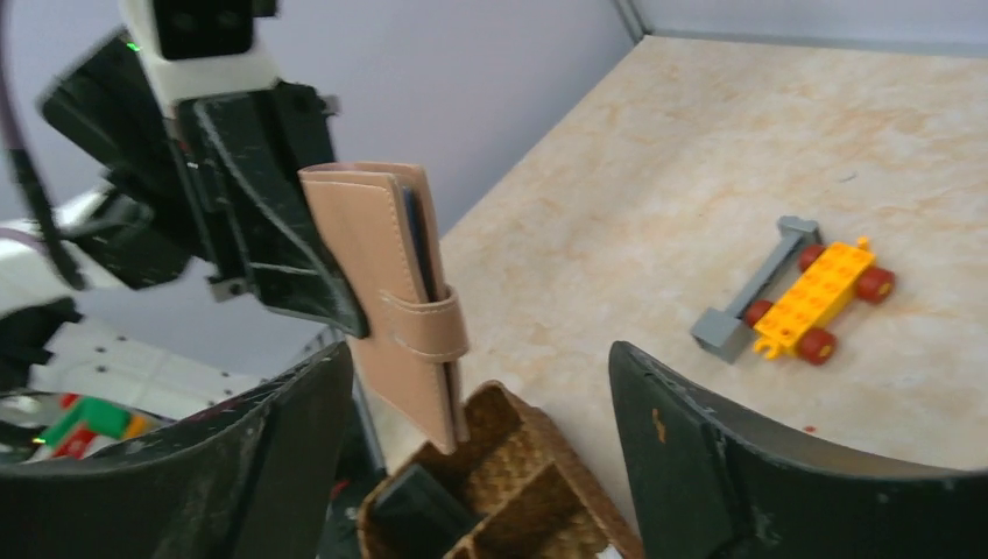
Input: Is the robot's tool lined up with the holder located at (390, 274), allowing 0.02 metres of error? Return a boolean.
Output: false
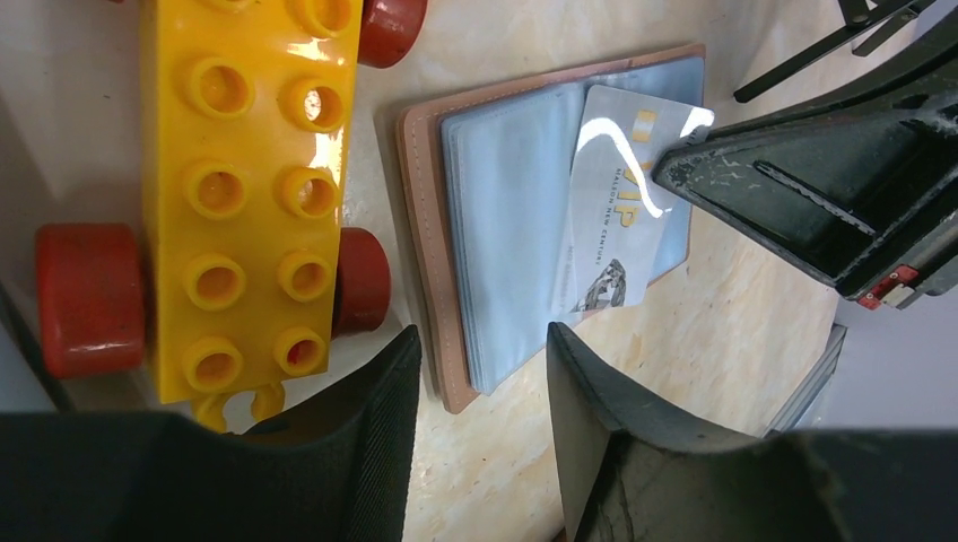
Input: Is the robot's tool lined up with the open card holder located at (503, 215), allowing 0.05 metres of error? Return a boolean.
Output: true
